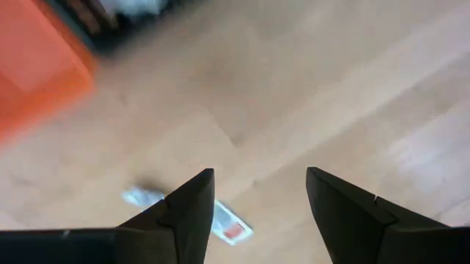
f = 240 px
- left/right shift for the orange bin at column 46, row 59: Left: 110 millimeters.
- forward TCP travel left to the orange bin: 32 millimeters.
